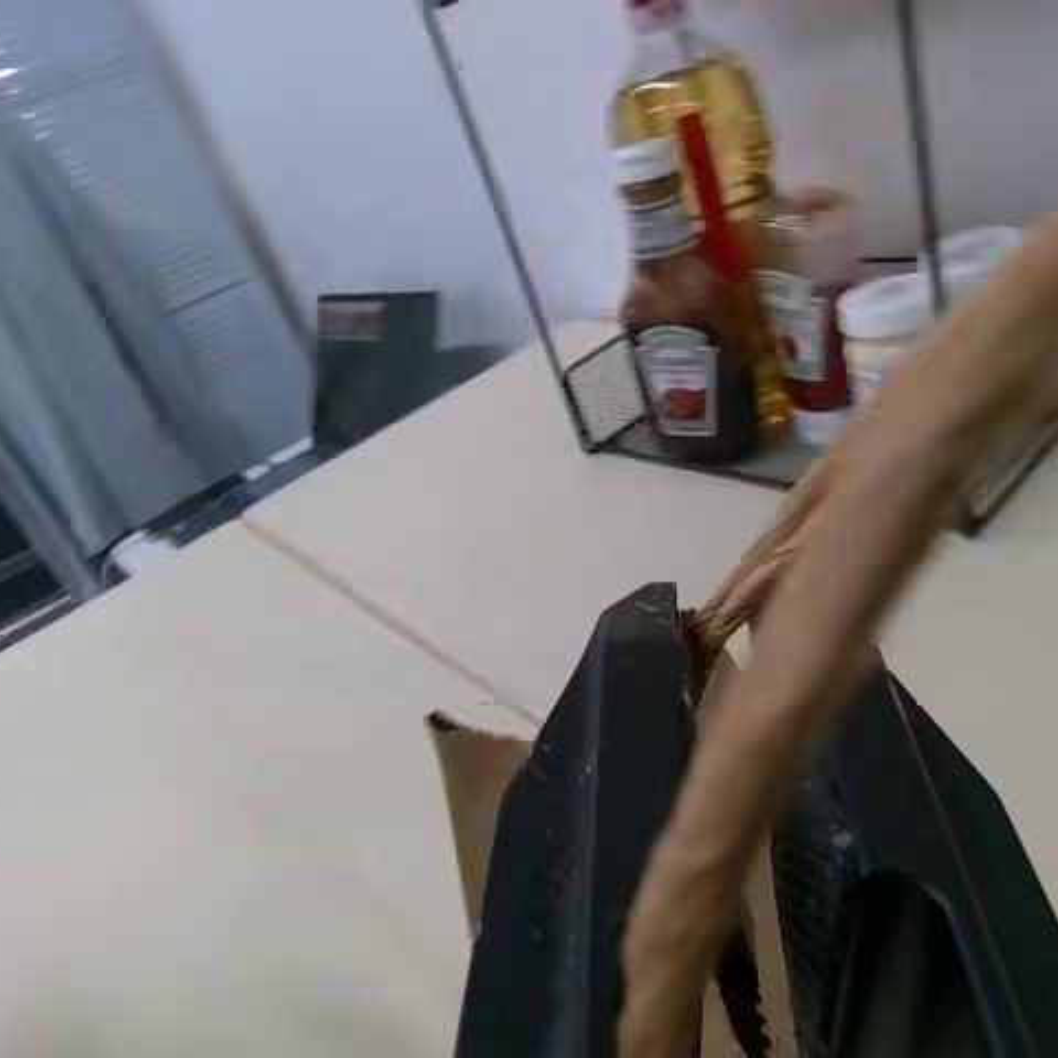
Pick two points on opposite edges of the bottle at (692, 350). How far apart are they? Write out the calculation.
Real size: about 19.9 cm
Endpoints: (628, 145), (727, 461)
Apparent size = sqrt((727 - 628)^2 + (461 - 145)^2) = 331 px
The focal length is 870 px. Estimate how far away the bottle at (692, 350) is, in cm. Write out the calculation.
Depth = focal length * real size / apparent size = 870 * 19.9 / 331 = 52.3 cm
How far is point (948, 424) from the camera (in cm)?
7.1
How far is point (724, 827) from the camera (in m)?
0.065
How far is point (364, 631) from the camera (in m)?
0.531
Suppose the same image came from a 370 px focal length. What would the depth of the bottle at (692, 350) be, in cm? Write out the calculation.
Depth = focal length * real size / apparent size = 370 * 19.9 / 331 = 22.2 cm
